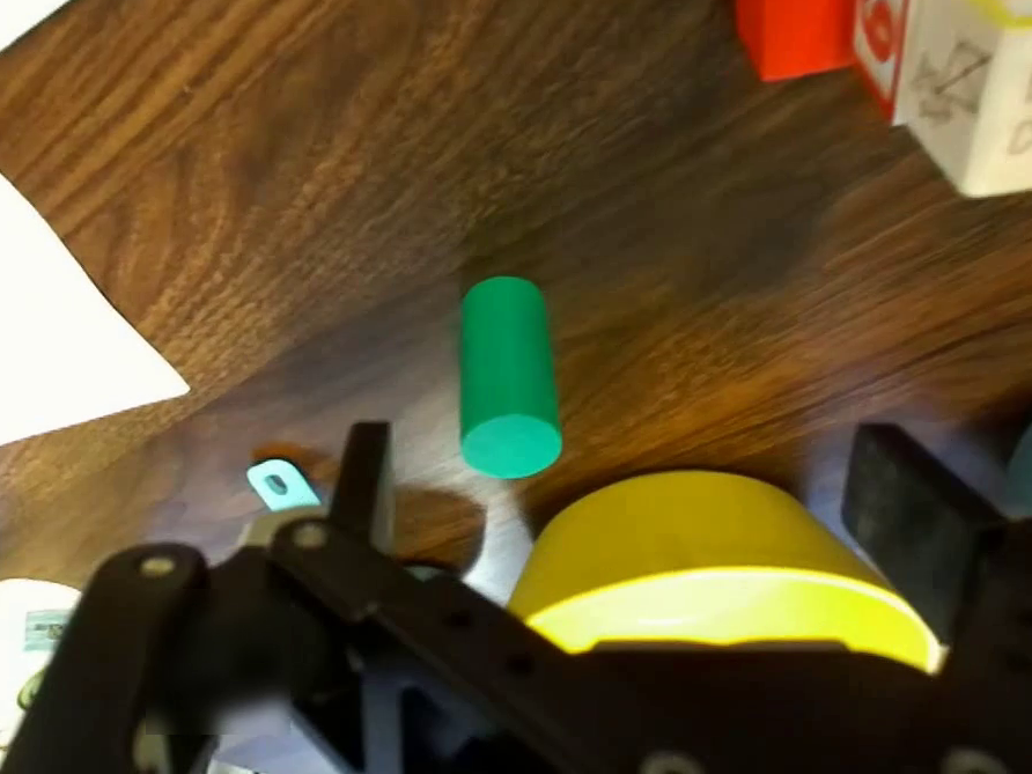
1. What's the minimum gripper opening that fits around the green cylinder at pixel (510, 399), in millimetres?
About 27 mm, judging by the image.
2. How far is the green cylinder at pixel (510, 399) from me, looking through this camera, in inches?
It's roughly 9.2 in from the lens.
